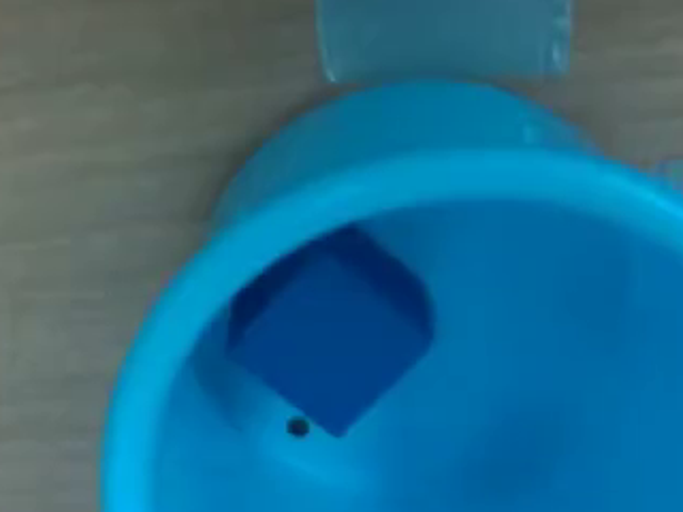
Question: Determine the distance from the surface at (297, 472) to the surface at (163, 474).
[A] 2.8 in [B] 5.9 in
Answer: A

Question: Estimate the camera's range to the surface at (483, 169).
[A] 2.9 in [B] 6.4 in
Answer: B

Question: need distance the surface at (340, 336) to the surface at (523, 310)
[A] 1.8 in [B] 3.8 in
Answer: A

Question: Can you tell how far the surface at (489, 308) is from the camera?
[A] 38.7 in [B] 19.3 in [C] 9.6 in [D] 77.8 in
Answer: C

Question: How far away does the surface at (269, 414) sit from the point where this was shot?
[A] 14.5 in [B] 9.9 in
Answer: B

